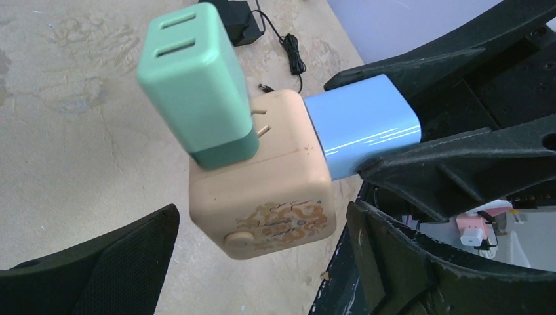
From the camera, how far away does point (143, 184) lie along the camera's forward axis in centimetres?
26.7

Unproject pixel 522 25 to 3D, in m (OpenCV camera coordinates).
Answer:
(0.121, -0.067, 0.140)

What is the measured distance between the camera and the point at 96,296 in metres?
0.07

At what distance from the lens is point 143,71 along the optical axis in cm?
7.3

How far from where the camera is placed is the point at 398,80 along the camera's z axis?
0.489ft

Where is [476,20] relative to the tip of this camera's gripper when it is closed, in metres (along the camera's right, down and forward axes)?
(0.114, -0.100, 0.003)

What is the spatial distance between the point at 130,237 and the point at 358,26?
64.4cm

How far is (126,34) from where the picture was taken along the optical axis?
0.28m

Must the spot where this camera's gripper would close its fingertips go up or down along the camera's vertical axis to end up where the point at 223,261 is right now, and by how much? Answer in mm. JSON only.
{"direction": "down", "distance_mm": 87}

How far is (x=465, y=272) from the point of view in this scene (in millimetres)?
62

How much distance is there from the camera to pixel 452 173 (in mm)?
132

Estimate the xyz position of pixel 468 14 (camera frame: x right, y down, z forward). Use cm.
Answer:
(33.9, -26.5, 50.7)

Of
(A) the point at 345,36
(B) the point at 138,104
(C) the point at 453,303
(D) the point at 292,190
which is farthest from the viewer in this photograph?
(A) the point at 345,36

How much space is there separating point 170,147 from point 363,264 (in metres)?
0.23

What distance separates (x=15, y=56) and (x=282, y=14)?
35.4 centimetres

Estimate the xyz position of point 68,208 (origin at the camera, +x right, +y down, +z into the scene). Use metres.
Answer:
(-0.173, 0.039, 0.225)

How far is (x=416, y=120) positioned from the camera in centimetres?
11.9

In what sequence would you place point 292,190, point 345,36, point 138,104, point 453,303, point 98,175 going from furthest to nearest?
1. point 345,36
2. point 138,104
3. point 98,175
4. point 292,190
5. point 453,303

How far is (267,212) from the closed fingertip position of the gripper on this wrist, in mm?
43

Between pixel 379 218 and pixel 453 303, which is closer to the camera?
pixel 453 303

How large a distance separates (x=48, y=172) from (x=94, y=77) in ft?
0.31

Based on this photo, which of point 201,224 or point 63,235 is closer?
point 201,224

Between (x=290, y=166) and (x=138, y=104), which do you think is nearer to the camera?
(x=290, y=166)

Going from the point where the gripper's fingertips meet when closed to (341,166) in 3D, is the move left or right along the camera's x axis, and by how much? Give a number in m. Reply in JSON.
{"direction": "right", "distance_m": 0.033}

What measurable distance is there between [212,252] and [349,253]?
9.46 inches

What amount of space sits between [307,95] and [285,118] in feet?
1.19

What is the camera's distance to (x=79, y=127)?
0.24m
